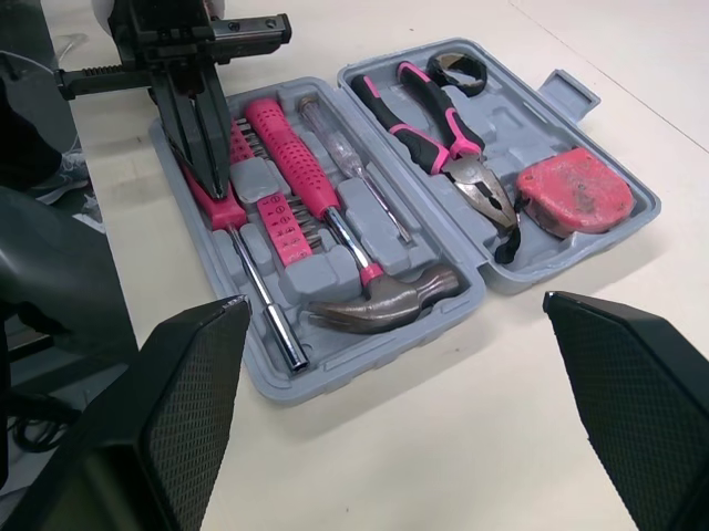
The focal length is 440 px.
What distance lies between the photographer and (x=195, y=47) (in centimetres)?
22.1

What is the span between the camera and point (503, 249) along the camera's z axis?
0.23 m

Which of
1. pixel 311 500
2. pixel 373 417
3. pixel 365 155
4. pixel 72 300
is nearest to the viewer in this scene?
pixel 311 500

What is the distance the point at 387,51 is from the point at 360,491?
0.33m

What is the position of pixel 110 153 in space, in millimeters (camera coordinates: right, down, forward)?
(-156, -69, 276)

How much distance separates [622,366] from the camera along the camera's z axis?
7.3 cm

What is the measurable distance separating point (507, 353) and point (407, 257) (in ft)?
0.23

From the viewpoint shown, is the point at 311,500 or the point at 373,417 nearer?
the point at 311,500

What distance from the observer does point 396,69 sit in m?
0.33

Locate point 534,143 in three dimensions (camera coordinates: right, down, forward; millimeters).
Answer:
(119, -79, 289)

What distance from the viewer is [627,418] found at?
0.236 ft

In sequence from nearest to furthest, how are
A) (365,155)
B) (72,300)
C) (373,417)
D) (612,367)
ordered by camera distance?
1. (612,367)
2. (373,417)
3. (365,155)
4. (72,300)

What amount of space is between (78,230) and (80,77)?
0.578ft

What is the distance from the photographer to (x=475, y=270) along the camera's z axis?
223mm

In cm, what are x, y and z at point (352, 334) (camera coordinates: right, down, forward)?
(-0.1, 3.4, 20.7)

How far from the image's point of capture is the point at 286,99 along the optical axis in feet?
0.96

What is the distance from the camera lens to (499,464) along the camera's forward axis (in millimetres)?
184

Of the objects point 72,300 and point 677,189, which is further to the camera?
point 72,300

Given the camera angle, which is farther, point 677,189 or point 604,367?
point 677,189

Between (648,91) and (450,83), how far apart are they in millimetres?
176

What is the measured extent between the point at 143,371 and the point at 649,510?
0.08 m

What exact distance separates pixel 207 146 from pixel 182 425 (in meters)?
0.20

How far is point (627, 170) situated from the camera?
263 millimetres
